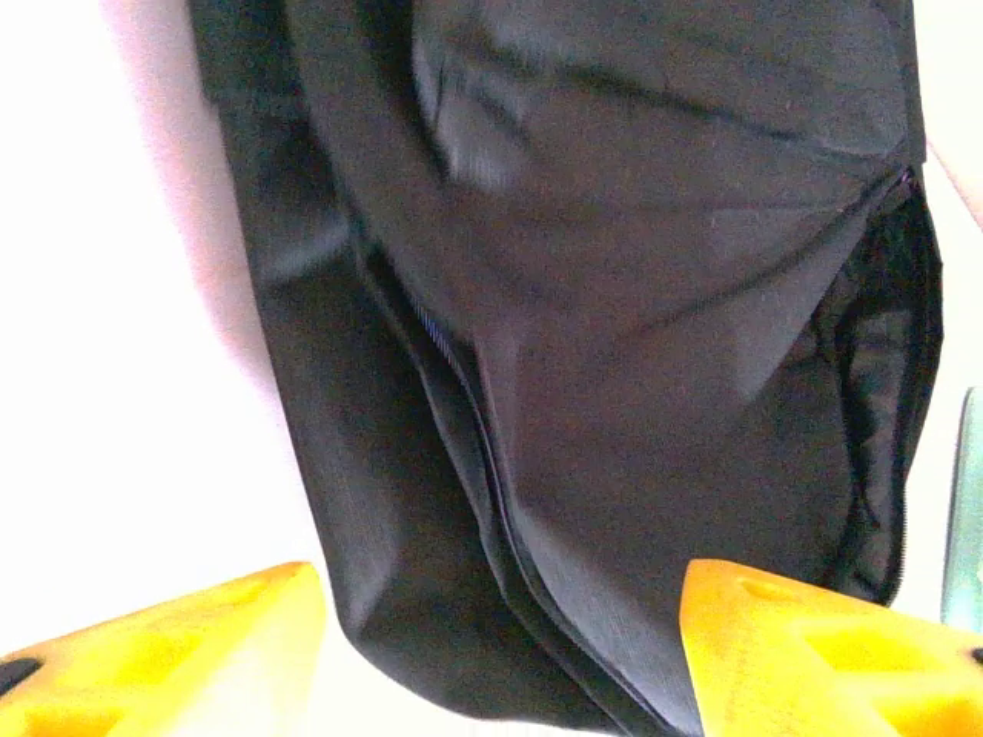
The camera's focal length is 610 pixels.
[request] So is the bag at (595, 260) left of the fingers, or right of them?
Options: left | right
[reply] right
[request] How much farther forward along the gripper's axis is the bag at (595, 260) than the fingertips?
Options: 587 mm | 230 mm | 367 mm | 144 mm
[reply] 144 mm
